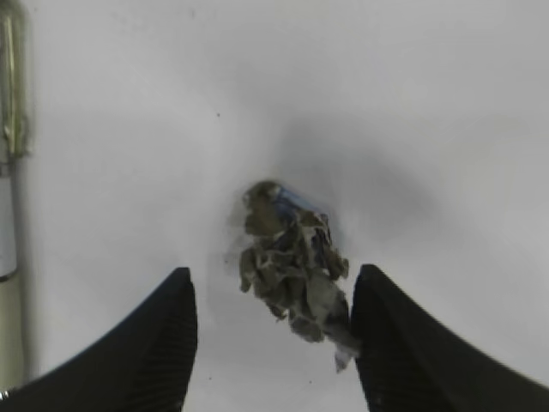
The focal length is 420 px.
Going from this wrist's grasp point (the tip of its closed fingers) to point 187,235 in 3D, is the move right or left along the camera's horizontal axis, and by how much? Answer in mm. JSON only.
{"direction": "left", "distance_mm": 26}

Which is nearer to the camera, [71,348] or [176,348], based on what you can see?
[176,348]

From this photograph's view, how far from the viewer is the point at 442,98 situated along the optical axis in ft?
0.395

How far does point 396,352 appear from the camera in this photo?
0.084 metres

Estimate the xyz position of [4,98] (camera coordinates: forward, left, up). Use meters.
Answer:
(0.116, 0.074, 0.025)

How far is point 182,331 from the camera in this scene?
102 mm

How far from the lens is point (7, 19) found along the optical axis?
4.40 inches

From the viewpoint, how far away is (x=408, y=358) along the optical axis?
7.7 centimetres

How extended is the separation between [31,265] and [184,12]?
0.089 metres

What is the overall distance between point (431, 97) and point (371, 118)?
1.8 cm

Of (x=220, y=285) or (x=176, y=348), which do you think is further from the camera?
(x=220, y=285)

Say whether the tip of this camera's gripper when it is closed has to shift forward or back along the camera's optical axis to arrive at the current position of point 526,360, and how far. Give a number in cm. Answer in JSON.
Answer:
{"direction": "forward", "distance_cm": 2.2}

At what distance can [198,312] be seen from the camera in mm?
137

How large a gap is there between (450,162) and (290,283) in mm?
60

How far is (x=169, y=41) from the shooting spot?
11.5cm

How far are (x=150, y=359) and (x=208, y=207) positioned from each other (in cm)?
5.5

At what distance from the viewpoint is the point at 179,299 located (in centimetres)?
9.9

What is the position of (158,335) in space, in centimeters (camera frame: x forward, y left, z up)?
(8.4, 2.3, -2.9)

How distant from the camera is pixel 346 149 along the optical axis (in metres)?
0.124

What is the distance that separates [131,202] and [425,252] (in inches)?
3.62

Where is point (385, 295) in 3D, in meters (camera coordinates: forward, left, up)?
(0.098, -0.025, -0.024)

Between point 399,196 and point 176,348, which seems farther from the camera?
point 399,196

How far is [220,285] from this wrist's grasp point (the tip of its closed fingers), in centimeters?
2.2

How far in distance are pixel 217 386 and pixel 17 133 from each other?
0.101m

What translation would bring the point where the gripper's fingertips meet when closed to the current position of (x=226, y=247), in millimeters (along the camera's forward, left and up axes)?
(10, 15, 8)
